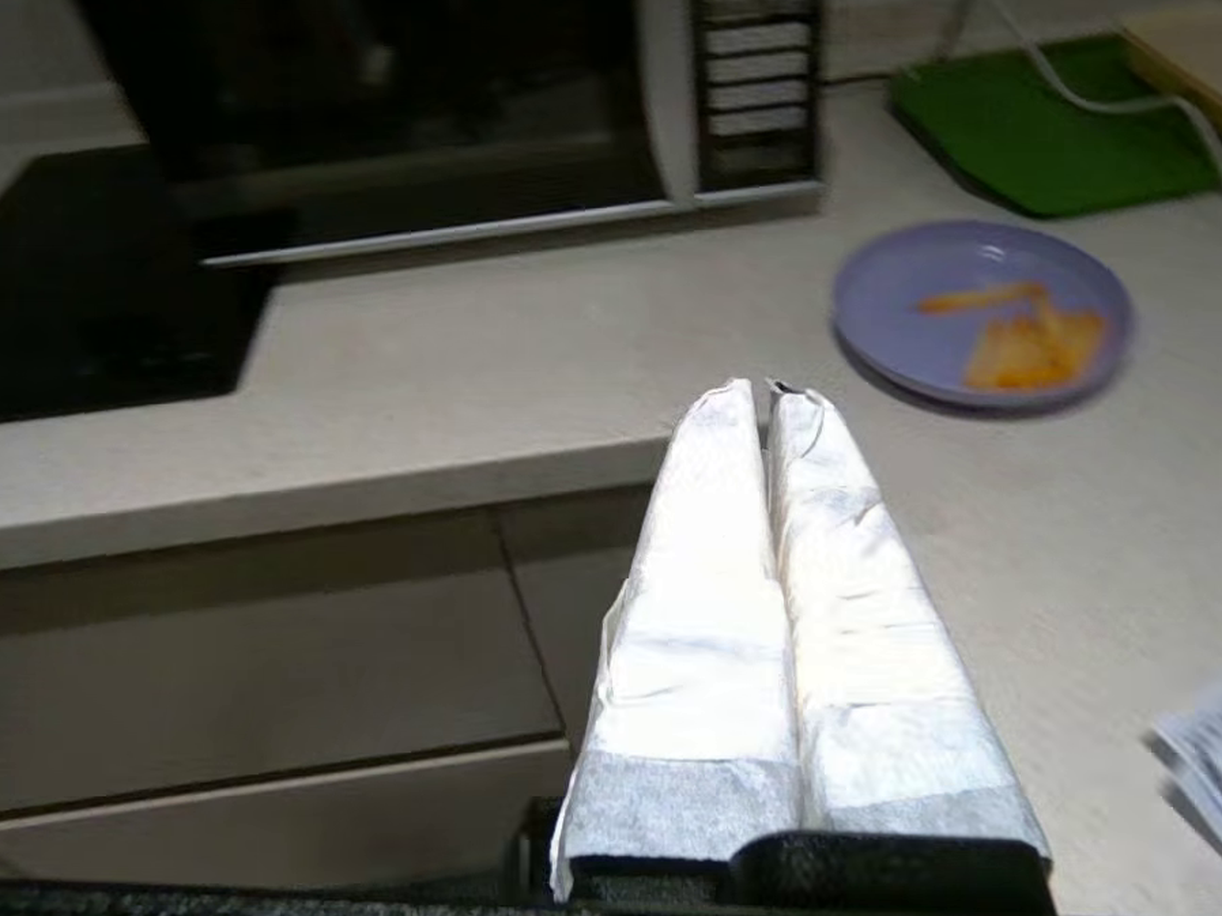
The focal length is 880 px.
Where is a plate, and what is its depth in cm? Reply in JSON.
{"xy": [953, 256], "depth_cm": 65.6}
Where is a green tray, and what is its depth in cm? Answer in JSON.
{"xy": [1068, 161], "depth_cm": 75.5}
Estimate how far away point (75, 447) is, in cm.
59.8
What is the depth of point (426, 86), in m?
0.60
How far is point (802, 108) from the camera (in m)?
0.64
